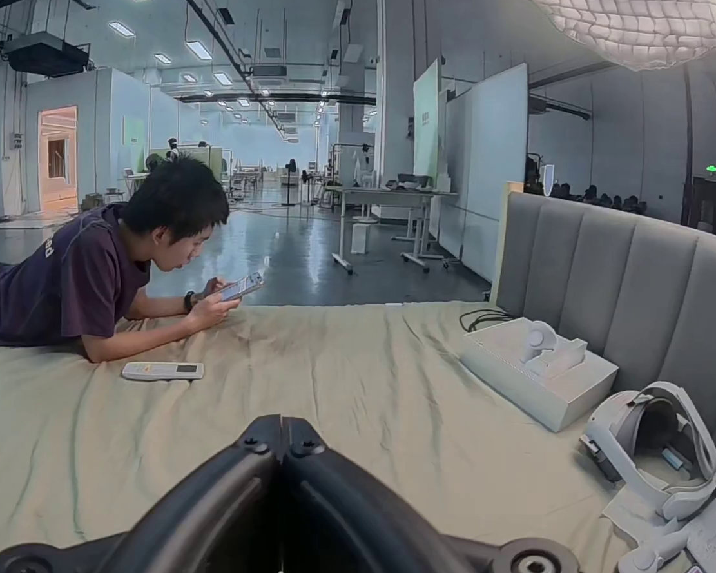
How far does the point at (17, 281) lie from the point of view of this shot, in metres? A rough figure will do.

0.57 metres

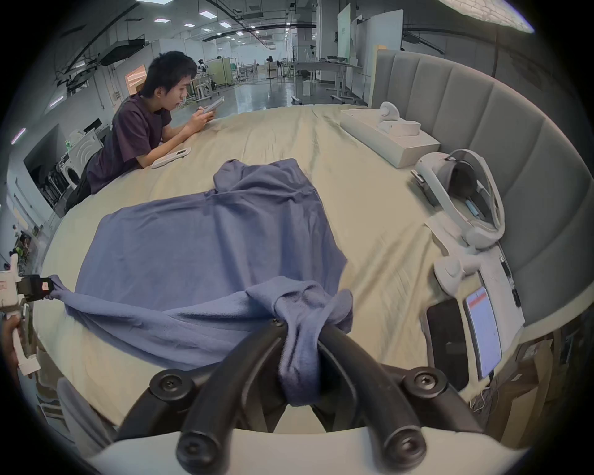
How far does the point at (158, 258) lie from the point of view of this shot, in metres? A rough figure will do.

0.25 metres

